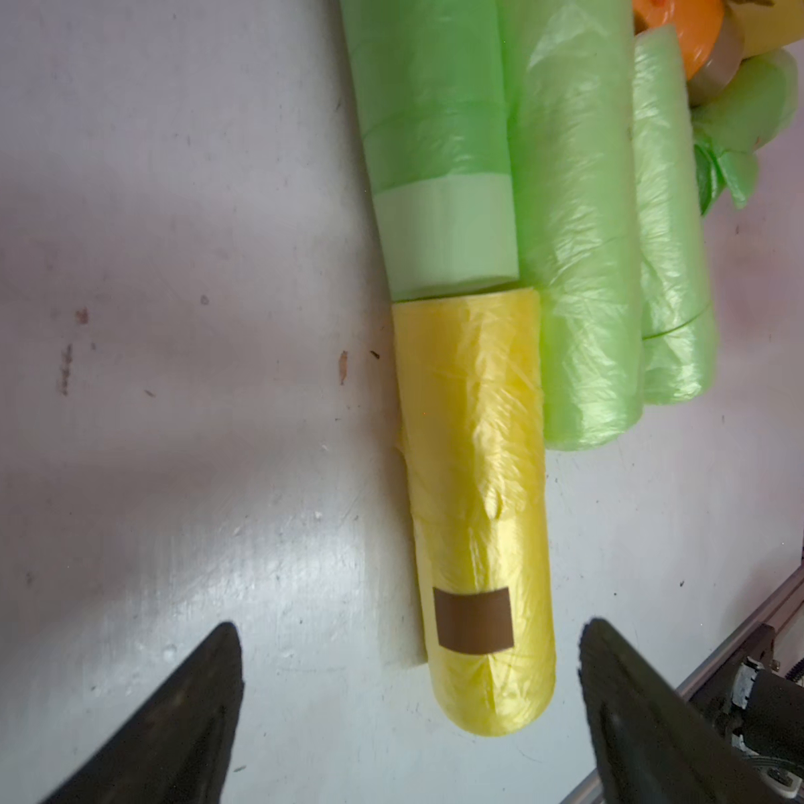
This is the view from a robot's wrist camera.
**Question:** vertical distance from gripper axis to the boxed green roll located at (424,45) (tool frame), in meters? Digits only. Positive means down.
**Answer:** -0.110

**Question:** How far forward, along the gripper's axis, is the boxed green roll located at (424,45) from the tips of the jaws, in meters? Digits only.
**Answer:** 0.073

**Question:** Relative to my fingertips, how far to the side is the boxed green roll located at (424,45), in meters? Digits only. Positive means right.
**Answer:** +0.004

